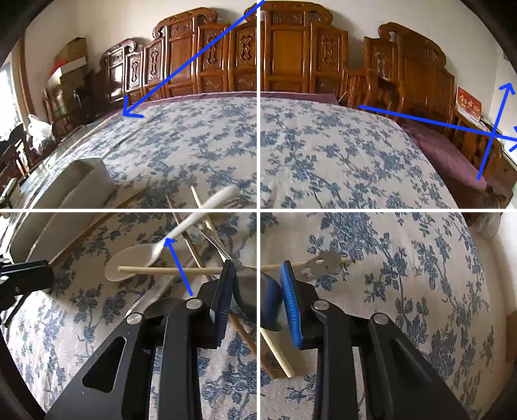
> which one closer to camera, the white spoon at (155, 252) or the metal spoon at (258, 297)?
The metal spoon
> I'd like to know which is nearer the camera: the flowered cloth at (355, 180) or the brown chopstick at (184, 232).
The brown chopstick
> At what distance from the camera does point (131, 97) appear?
1154 mm
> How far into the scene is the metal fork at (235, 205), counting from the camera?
216 mm
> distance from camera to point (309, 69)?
874 mm
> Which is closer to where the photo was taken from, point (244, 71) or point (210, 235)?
Point (210, 235)
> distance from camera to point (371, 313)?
130 mm
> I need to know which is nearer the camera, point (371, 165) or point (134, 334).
Point (134, 334)
